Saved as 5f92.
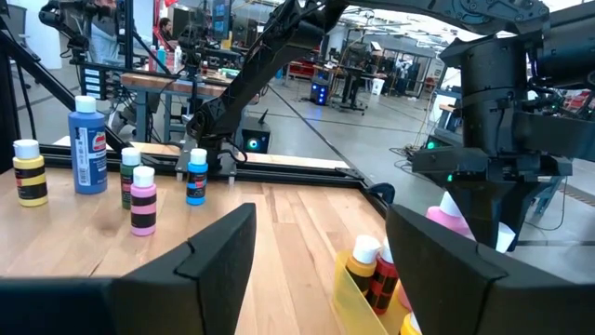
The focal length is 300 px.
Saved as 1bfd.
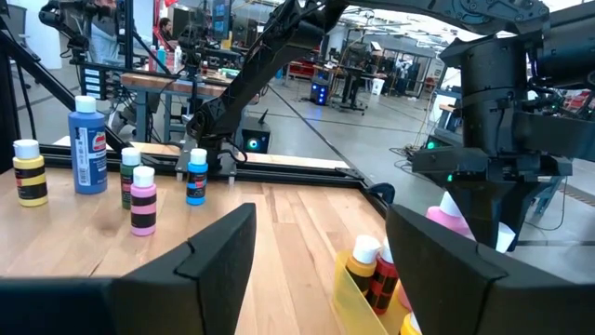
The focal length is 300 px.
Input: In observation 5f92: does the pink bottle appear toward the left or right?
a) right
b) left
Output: b) left
